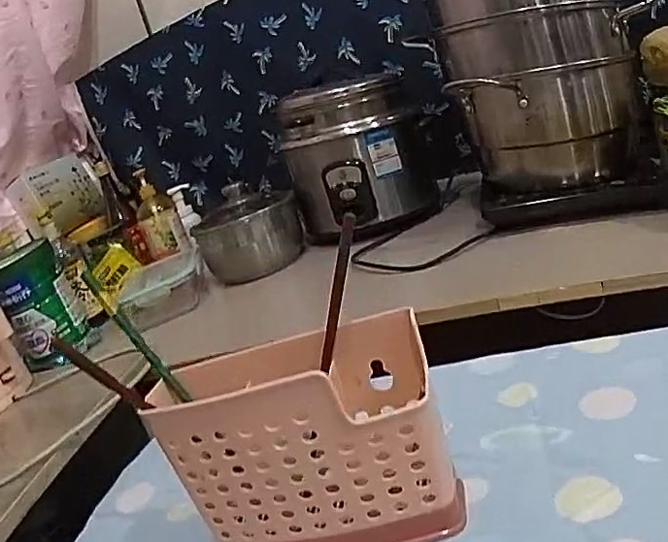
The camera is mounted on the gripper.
* **farther one between the surface at (x=120, y=225) and the surface at (x=319, y=438):** the surface at (x=120, y=225)
* **farther one between the surface at (x=402, y=196) and the surface at (x=227, y=449):** the surface at (x=402, y=196)
* **farther one between the surface at (x=424, y=233) and the surface at (x=270, y=329):** the surface at (x=424, y=233)
* **the surface at (x=637, y=167) depth:** 79.7 centimeters
